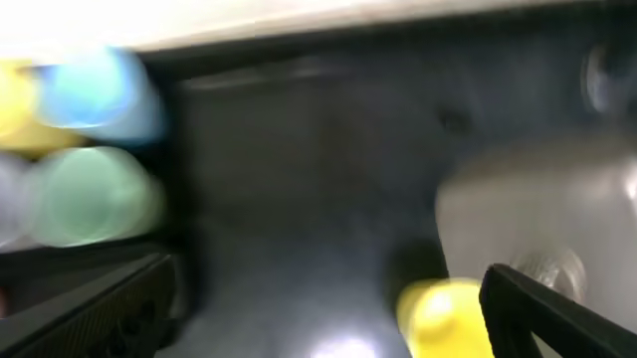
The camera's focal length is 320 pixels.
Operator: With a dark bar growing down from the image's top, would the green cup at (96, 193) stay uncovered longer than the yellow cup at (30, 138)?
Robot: Yes
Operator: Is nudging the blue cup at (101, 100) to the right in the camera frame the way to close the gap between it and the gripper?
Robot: Yes
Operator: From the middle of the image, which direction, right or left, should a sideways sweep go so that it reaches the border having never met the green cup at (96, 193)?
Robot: Right
